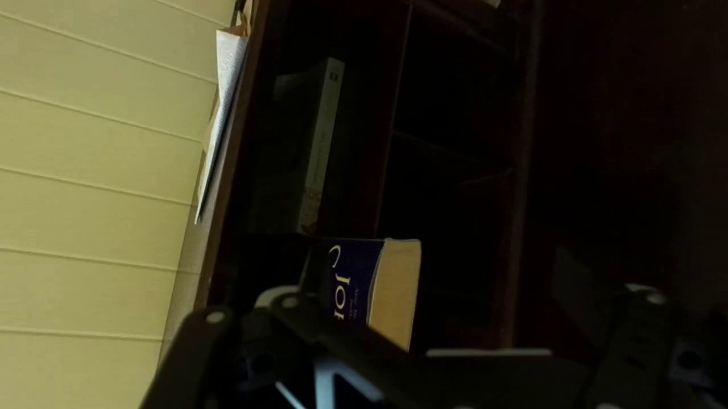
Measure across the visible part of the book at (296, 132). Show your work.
Actual size ≈ 19.3 cm
Edges: (279, 233), (308, 69)
Size in pixels = √((308 - 279)² + (233 - 69)²) = 167 px
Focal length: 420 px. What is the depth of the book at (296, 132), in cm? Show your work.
Depth = focal length × actual size / size in pixels = 420 × 19.3 / 167 = 48.5 cm
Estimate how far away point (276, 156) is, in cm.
49.8
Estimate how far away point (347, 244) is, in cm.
29.9
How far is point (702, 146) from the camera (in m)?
0.259
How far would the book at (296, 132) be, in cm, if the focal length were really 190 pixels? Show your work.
Depth = focal length × actual size / size in pixels = 190 × 19.3 / 167 = 22.0 cm
